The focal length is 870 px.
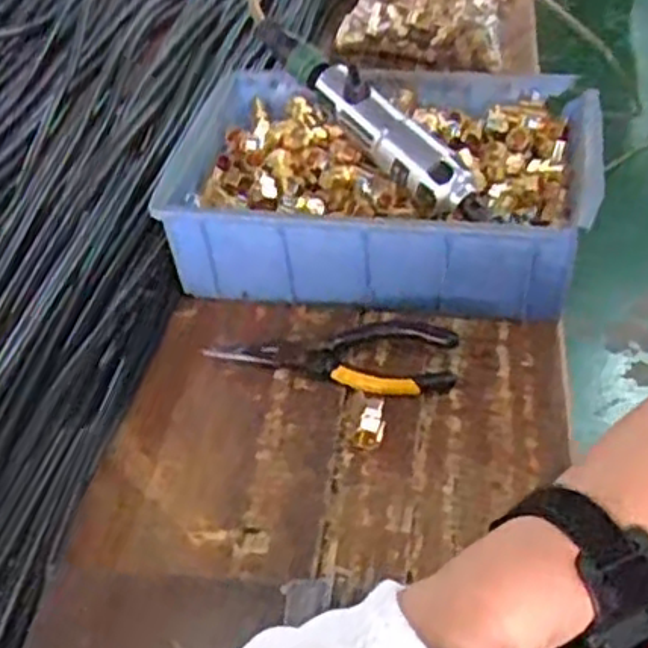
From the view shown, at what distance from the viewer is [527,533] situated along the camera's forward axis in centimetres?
35.9

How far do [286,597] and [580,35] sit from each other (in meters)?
0.845

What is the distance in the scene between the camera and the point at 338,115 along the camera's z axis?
2.092 ft

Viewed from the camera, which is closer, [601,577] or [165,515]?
[601,577]

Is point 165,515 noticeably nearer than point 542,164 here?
Yes

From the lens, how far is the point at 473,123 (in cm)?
67.9

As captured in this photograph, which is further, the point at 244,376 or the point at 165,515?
the point at 244,376

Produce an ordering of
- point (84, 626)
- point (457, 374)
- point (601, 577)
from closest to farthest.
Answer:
point (601, 577) → point (84, 626) → point (457, 374)

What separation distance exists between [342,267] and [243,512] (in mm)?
185

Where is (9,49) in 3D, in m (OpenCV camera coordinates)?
(-0.336, -0.294, 0.962)

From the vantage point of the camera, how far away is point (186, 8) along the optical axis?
0.985 metres

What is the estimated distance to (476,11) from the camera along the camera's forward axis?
0.856 metres

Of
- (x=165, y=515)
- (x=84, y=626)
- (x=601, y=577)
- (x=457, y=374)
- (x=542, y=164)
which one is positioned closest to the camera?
(x=601, y=577)

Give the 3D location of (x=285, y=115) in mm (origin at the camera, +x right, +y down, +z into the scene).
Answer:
(-31, -168, 716)

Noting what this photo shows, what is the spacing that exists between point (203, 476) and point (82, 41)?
57.6 centimetres

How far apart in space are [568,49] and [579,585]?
0.869m

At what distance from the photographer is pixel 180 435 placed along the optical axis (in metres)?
0.560

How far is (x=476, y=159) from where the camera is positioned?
2.138ft

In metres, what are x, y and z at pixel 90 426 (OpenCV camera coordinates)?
(-0.150, 0.066, 0.563)

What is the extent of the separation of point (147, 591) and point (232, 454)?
0.342ft

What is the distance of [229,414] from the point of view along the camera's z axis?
565 mm

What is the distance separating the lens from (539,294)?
586mm

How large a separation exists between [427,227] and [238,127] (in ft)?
0.665
